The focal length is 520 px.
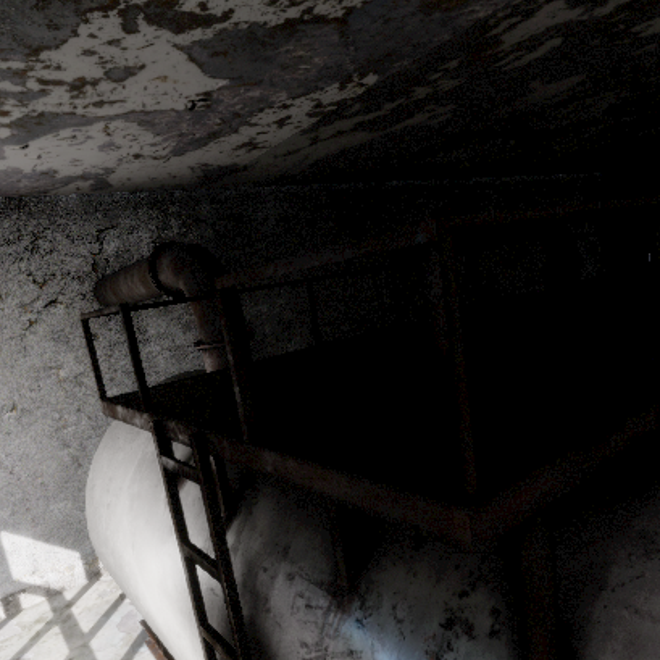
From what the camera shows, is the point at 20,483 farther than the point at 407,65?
Yes

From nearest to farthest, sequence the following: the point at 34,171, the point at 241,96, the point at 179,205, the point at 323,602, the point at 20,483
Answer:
the point at 323,602, the point at 241,96, the point at 34,171, the point at 20,483, the point at 179,205

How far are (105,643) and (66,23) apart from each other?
7631 millimetres

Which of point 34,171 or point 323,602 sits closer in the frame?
point 323,602

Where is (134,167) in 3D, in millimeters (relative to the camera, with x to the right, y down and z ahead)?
(-3099, -2478, 8289)

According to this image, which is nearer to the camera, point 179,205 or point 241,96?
point 241,96

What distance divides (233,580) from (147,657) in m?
5.42

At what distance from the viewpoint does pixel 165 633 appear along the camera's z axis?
427cm

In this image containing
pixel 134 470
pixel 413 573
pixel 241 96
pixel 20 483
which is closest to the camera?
pixel 413 573

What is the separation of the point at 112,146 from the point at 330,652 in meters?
6.87

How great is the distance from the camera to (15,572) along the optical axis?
8.09 m

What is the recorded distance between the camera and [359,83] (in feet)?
22.1

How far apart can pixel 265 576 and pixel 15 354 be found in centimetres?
735

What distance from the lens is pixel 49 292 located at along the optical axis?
879cm

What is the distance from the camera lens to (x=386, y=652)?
7.33 ft

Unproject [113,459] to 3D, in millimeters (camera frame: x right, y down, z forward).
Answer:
(-2652, 1590, 5940)

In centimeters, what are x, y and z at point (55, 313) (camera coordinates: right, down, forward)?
(-484, -24, 883)

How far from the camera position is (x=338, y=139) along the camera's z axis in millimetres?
9063

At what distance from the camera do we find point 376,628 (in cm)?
234

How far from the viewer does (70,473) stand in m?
8.76

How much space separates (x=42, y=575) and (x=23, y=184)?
6607mm

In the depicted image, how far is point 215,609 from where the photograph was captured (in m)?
3.38

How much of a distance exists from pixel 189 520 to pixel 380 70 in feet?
17.7
